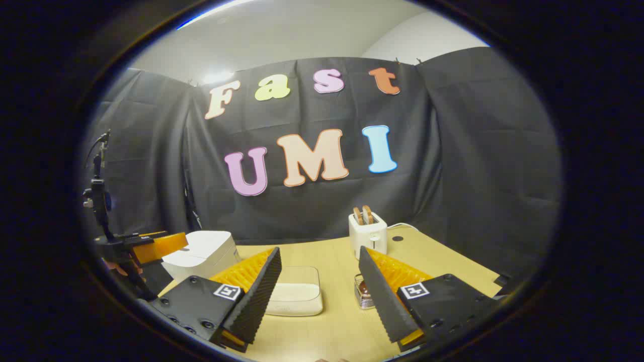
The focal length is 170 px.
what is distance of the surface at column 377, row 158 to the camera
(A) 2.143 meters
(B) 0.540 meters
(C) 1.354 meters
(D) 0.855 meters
(D)
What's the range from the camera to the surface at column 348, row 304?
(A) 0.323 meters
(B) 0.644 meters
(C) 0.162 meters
(A)
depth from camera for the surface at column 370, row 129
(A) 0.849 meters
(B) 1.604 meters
(A)
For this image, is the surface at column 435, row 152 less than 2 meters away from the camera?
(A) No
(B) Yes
(B)
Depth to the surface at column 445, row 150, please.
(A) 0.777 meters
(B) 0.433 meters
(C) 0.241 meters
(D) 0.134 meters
(A)
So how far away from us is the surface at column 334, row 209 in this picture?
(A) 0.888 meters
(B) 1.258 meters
(A)
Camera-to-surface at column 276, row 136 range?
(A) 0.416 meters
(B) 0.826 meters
(B)
